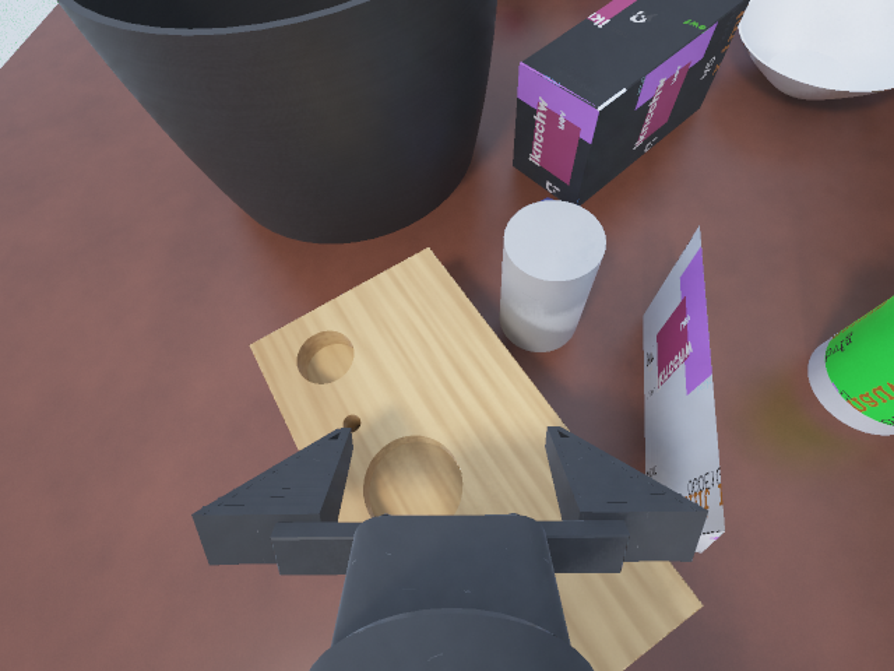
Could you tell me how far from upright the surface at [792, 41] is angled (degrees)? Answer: 51
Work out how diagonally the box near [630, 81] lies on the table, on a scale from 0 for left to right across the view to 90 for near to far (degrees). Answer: 42
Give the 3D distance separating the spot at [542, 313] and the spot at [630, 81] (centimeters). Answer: 14.2
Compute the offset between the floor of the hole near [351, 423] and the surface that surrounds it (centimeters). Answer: 1.7
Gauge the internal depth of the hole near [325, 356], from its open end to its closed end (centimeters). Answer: 1.6
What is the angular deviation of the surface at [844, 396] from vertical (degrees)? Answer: 1
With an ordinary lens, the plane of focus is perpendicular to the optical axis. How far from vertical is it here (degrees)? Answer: 63
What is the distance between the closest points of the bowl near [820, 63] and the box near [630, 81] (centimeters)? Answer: 2.7
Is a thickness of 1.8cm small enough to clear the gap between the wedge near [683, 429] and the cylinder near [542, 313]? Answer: yes
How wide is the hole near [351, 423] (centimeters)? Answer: 0.8
